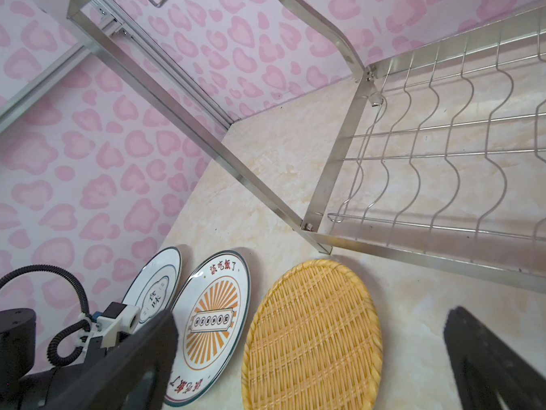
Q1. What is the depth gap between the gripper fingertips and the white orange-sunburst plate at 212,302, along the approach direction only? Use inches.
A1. 9.8

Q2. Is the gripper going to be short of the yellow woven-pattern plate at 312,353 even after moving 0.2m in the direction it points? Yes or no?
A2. no

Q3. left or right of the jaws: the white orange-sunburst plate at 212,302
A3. left

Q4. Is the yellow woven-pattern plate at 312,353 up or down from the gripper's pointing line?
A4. down

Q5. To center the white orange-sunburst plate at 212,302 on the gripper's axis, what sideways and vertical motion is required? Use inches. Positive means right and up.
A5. -6.3, -11.7

